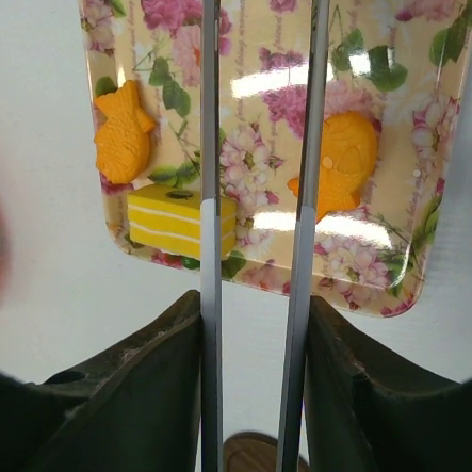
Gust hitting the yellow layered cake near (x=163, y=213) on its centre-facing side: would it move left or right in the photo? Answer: Left.
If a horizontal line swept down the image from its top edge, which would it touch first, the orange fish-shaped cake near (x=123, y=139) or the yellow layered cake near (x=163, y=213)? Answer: The orange fish-shaped cake.
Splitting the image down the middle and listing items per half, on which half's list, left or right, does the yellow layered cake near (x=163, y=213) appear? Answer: Left.
